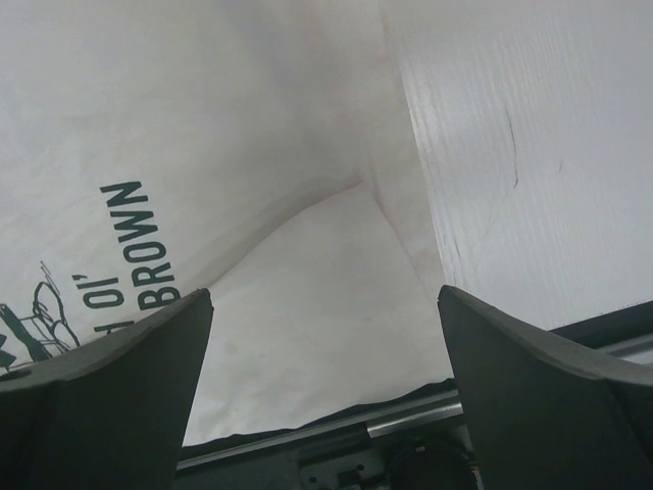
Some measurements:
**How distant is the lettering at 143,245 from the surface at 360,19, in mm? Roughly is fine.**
Approximately 196 mm.

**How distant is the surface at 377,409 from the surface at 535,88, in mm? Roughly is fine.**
Approximately 249 mm.

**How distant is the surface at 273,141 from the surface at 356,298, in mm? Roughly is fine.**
Approximately 115 mm.

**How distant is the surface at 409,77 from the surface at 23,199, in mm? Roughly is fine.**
Approximately 259 mm.

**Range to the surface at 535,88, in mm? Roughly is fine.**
Approximately 232 mm.

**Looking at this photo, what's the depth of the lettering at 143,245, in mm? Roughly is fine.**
Approximately 267 mm.

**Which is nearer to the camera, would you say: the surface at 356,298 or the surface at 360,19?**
The surface at 360,19.

